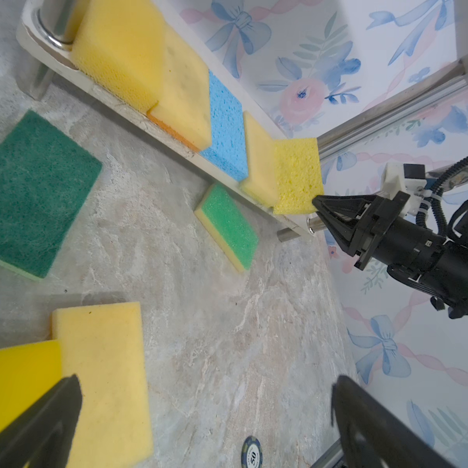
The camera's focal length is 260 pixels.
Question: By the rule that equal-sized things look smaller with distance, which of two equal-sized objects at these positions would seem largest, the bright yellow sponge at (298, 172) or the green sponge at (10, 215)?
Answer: the green sponge

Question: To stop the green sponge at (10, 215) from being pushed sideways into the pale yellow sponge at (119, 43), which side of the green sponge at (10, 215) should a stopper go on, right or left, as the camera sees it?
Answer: right

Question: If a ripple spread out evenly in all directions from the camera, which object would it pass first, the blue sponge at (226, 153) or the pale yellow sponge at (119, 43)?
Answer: the pale yellow sponge

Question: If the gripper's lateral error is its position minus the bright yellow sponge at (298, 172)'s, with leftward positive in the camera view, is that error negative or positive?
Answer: positive

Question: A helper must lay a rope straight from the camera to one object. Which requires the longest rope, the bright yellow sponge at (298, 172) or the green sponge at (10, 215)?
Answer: the bright yellow sponge

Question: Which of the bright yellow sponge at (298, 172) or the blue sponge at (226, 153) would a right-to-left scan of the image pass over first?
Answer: the bright yellow sponge

